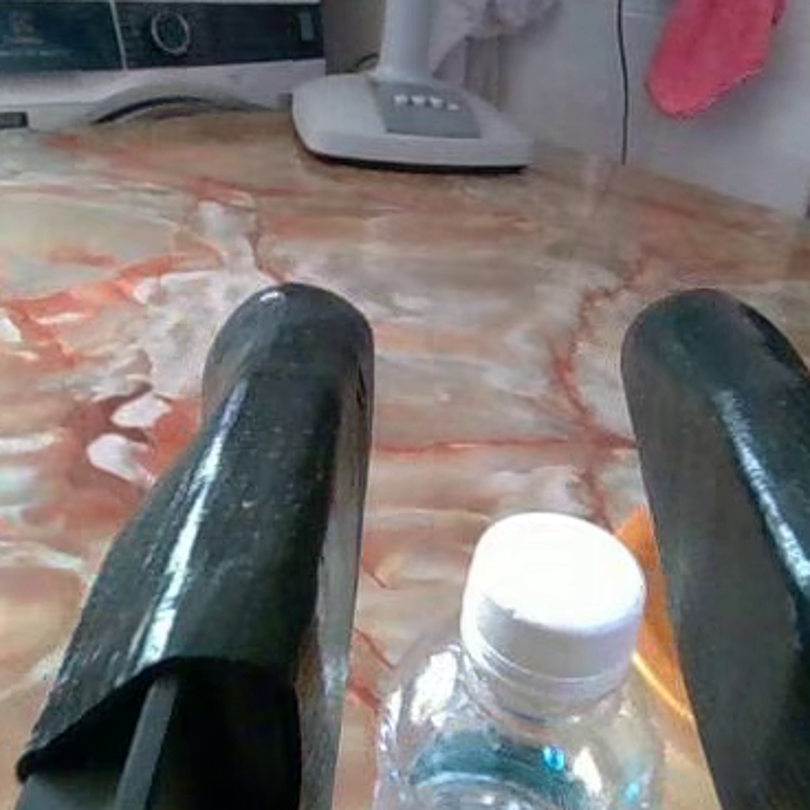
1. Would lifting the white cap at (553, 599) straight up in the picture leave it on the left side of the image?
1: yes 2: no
2: no
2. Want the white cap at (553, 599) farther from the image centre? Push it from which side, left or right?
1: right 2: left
2: left
